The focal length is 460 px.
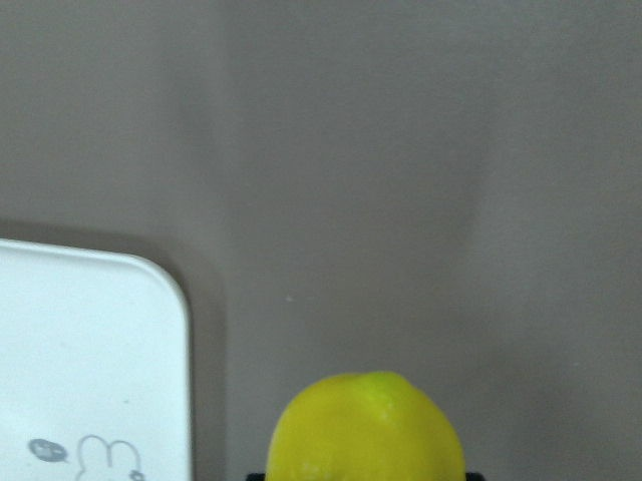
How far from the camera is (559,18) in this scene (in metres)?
0.188

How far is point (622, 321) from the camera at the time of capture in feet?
0.685

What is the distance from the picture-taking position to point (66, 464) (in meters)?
0.291

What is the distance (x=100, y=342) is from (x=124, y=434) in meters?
0.059

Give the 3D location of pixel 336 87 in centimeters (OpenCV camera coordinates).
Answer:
(0.6, -6.9, 21.1)

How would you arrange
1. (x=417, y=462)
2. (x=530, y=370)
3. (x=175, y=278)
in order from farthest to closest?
1. (x=175, y=278)
2. (x=530, y=370)
3. (x=417, y=462)

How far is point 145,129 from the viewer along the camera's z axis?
0.770 feet

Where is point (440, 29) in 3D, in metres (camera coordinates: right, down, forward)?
(0.050, -0.089, 0.197)

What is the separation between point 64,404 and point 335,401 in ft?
0.730

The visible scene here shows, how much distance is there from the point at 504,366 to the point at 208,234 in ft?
0.528

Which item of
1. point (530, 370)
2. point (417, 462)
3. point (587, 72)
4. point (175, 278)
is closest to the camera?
point (417, 462)

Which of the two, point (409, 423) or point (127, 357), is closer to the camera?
point (409, 423)

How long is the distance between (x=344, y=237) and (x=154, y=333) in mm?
120

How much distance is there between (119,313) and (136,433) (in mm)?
75

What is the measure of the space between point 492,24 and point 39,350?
29.7 centimetres

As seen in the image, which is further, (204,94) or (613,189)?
(204,94)

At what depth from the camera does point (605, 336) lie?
21.2cm

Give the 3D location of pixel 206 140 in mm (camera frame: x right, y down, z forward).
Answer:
(-57, -49, 229)

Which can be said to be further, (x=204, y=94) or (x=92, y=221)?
(x=92, y=221)

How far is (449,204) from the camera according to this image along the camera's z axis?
21.3 centimetres

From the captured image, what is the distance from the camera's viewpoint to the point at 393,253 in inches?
8.78

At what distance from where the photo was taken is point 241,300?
24.5 cm

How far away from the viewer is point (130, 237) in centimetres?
25.0
